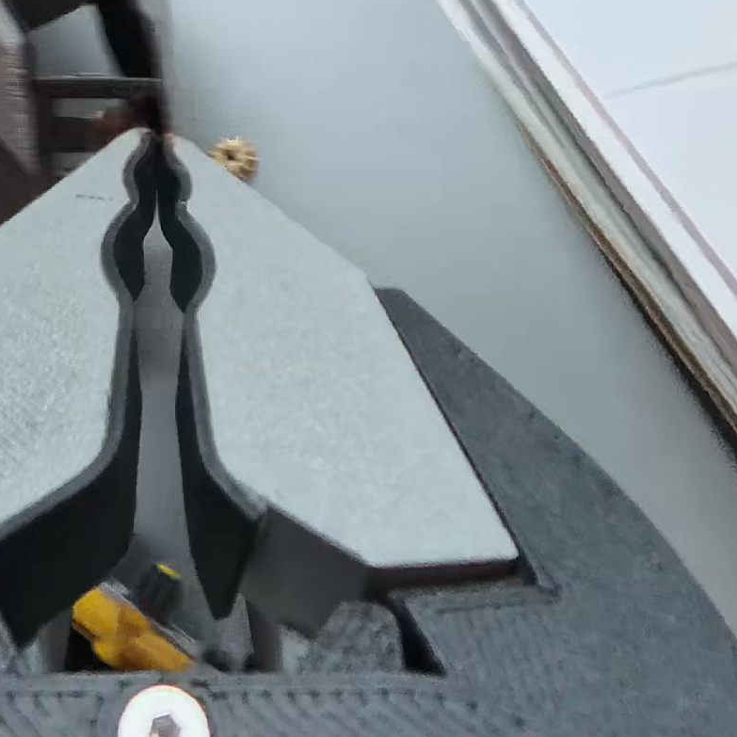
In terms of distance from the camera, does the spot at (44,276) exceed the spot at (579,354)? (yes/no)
no
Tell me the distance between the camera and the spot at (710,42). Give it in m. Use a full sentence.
In camera coordinates, the spot at (710,42) has a depth of 0.195 metres.
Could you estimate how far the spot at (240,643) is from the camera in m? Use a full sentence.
The scene depth at the spot at (240,643) is 0.160 metres.
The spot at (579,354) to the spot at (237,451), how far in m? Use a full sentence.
From the spot at (579,354) to the spot at (237,451) it is 0.116 metres.
